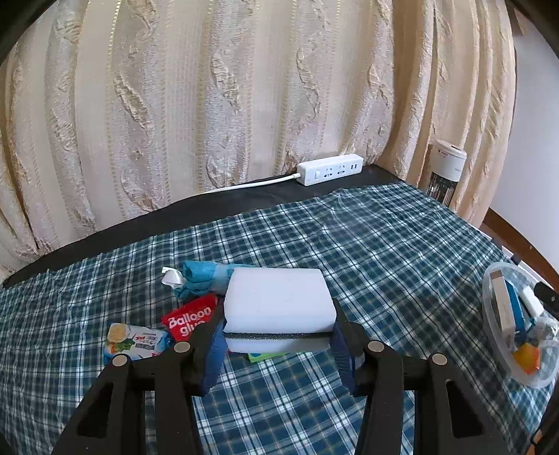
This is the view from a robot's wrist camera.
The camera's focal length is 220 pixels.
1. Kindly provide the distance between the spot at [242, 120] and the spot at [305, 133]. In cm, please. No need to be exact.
14cm
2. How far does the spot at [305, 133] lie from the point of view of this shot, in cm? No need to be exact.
44cm
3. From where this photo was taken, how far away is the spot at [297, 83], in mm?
368mm
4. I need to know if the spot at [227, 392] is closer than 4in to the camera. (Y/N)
N
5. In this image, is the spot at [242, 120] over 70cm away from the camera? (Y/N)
N
